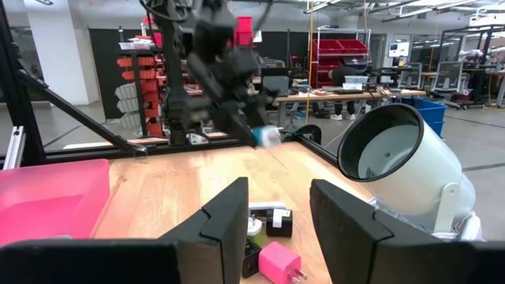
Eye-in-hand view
The span of the charger from edge to edge is 0.04 m.
In the comparison between the worktop and the charger, the closer to the camera is the charger.
The charger at [264, 136] and the worktop at [166, 189] are 0.26 m apart.
